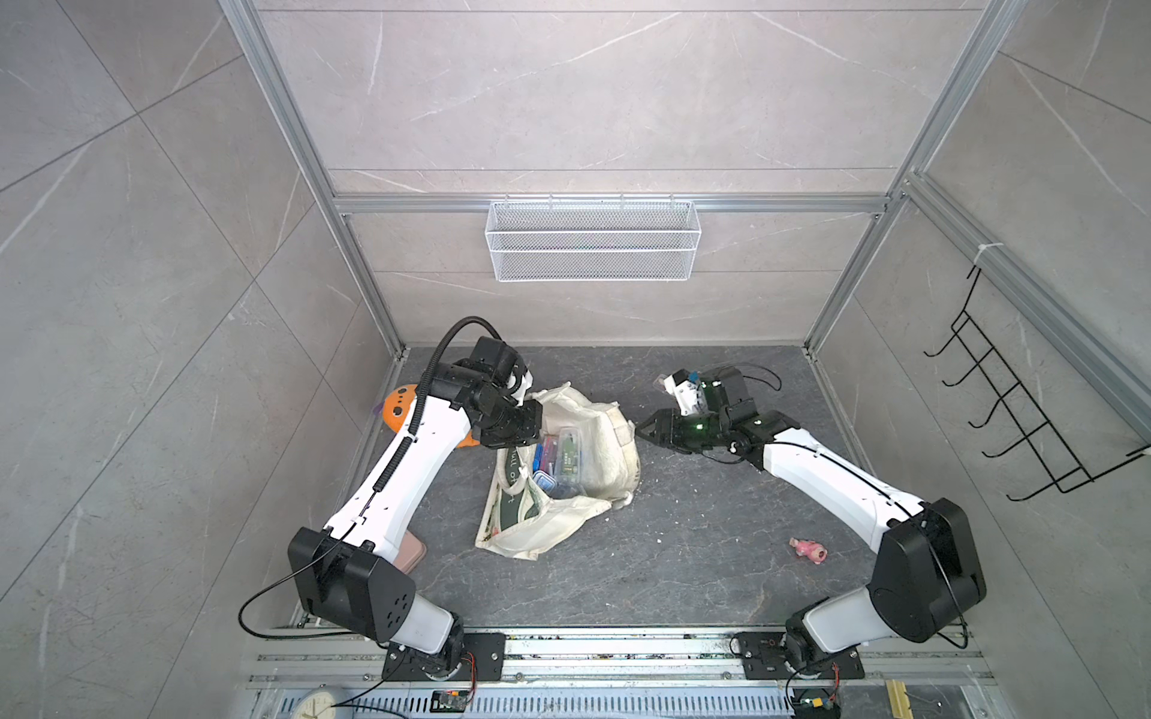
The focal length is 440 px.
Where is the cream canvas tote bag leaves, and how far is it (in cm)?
(522, 520), 72.2 cm
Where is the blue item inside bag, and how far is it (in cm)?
(547, 463), 92.4 cm
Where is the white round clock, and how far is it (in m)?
(315, 704), 0.676 m
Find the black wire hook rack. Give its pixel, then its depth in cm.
(984, 365), 74.9 cm
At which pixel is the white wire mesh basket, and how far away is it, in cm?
(620, 247), 95.5 cm
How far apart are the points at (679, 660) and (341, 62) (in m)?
1.189
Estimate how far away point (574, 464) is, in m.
0.908
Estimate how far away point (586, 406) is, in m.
0.839
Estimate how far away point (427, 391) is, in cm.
52.6
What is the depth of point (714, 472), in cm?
98.7
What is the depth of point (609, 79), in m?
0.768
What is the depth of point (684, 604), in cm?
81.1
